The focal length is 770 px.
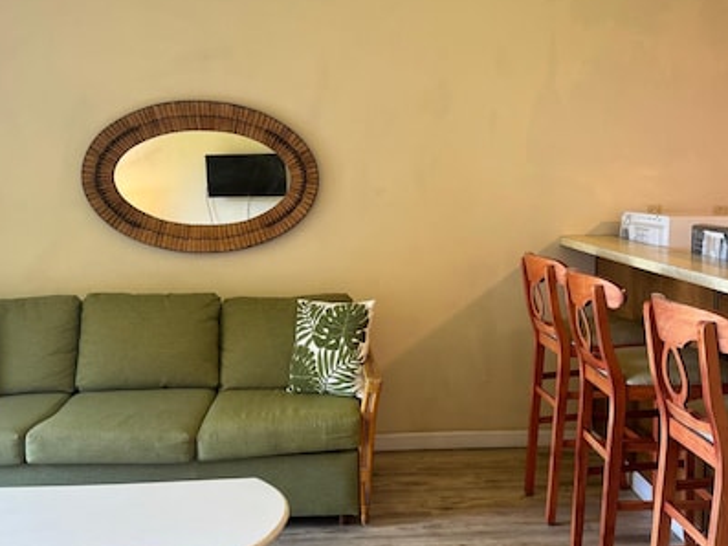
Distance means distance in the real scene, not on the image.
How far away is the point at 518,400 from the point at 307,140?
1.70 metres

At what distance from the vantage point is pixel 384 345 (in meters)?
3.86

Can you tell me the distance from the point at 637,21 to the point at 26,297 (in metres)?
3.22

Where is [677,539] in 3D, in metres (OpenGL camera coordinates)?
(1.21, -1.03, -2.94)

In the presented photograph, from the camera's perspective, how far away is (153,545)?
2.02m

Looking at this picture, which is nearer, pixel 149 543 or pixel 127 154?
pixel 149 543

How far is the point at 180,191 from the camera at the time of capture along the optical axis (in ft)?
12.1

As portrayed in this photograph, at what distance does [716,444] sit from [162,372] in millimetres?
2343

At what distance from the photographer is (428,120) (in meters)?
3.74

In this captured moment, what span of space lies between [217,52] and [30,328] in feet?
5.05

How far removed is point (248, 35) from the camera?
3.65 metres

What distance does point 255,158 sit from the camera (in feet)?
12.1

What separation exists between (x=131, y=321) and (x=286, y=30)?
1.55m

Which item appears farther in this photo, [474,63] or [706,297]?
[474,63]

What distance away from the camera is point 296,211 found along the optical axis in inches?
146

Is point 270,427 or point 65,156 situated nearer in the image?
point 270,427

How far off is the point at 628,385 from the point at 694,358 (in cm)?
28

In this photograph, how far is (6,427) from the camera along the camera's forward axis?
9.51 feet

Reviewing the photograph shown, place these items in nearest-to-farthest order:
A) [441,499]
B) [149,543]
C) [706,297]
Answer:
[149,543], [706,297], [441,499]

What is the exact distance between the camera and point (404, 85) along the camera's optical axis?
3.71m

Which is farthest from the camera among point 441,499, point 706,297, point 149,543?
point 441,499

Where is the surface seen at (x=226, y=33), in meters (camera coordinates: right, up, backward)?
(-0.65, 1.14, -3.64)

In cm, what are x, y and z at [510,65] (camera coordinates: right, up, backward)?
(72, 102, -373)
